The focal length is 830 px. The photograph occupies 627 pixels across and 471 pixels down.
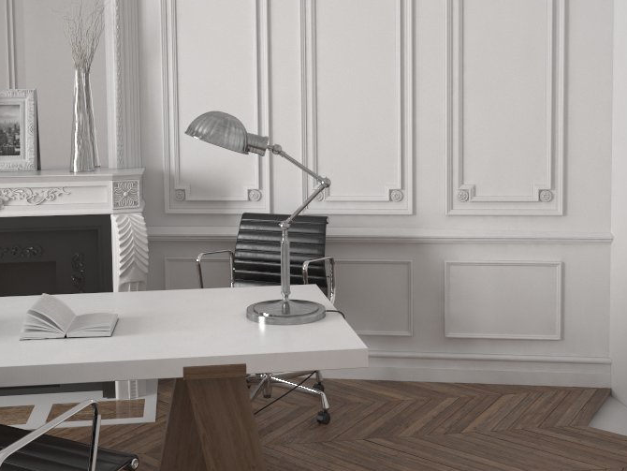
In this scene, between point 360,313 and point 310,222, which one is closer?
point 310,222

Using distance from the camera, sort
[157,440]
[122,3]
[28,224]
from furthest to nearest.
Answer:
1. [122,3]
2. [28,224]
3. [157,440]

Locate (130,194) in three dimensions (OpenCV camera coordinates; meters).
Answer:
(-0.92, -0.21, 4.11)

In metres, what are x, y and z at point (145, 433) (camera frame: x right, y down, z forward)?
(-0.76, 0.89, 3.80)

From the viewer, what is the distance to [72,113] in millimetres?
4356

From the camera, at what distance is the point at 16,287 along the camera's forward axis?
14.6 feet

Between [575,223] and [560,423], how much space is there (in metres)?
1.02

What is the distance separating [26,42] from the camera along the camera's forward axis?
14.0 ft

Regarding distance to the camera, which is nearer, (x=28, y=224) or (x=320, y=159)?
(x=28, y=224)

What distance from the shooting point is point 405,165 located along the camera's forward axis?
4.34 metres

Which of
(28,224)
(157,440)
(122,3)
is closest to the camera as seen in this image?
(157,440)

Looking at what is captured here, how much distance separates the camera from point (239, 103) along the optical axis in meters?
4.39

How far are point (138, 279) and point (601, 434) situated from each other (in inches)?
88.5

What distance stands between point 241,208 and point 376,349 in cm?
105

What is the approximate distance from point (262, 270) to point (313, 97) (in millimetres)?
949

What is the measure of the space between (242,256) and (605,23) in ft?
7.08

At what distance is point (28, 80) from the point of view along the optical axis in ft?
14.1

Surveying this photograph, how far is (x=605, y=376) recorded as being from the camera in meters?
4.38

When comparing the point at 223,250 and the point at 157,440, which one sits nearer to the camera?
the point at 157,440

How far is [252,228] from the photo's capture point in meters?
4.20

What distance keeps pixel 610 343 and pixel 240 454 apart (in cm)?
253

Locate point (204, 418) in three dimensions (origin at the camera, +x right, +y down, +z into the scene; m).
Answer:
(-0.32, 0.54, 2.50)

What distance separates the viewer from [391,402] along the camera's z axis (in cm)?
418
